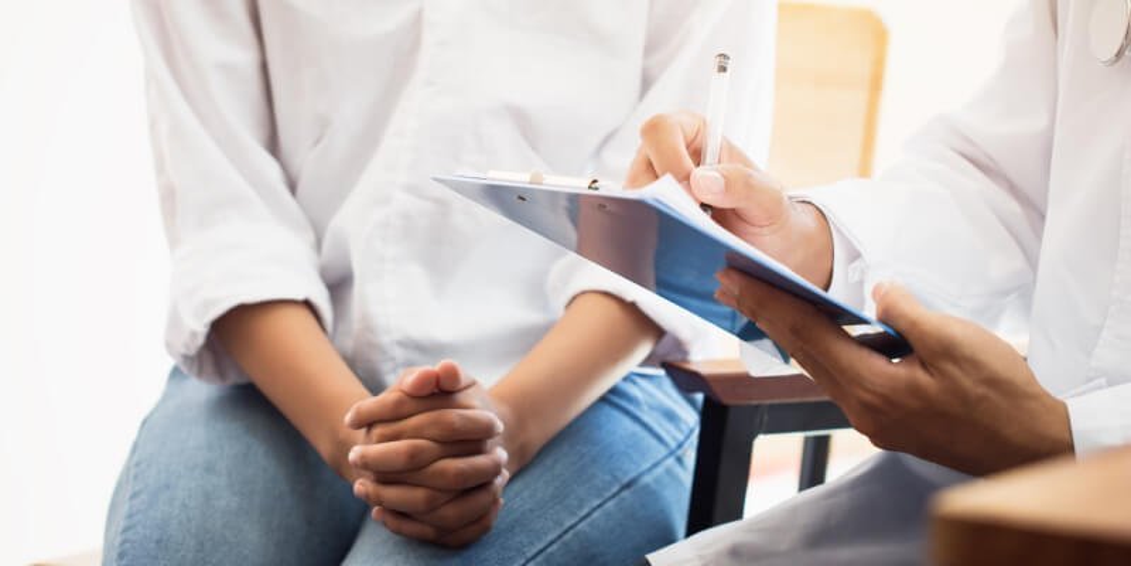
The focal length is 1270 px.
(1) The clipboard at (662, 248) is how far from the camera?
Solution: The range from the camera to the clipboard at (662, 248) is 67.2 cm.
